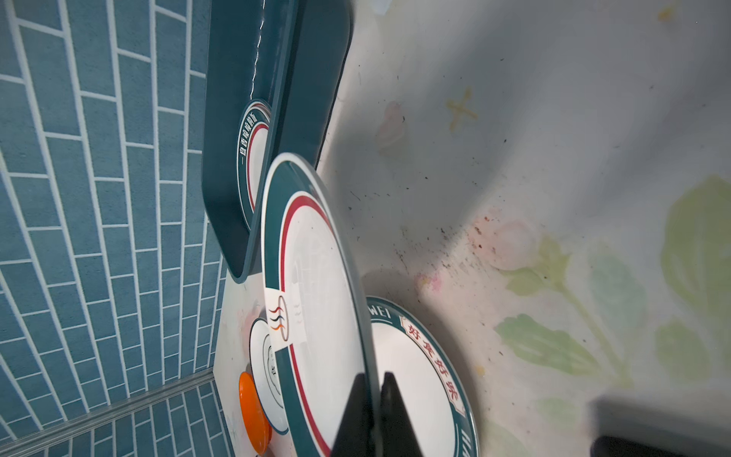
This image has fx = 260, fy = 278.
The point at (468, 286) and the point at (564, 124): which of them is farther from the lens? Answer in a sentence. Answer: Seen from the camera, of the point at (468, 286) and the point at (564, 124) the further one is the point at (468, 286).
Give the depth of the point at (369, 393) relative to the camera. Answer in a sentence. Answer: The z-distance from the camera to the point at (369, 393) is 8.0cm.
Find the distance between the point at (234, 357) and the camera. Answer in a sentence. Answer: The range from the camera to the point at (234, 357) is 67.5cm.
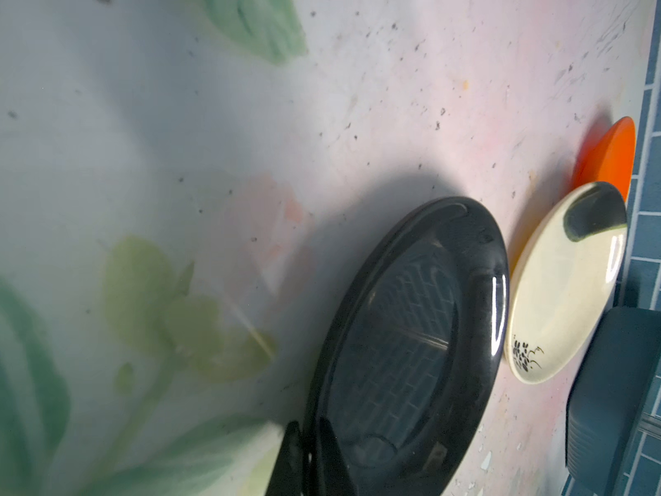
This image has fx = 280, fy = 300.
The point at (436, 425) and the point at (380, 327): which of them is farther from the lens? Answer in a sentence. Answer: Seen from the camera, of the point at (436, 425) and the point at (380, 327) the further one is the point at (436, 425).
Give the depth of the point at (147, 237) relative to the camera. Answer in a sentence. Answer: The z-distance from the camera to the point at (147, 237) is 6.2cm.
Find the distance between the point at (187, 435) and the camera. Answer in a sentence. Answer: The range from the camera to the point at (187, 435) is 7.3cm.
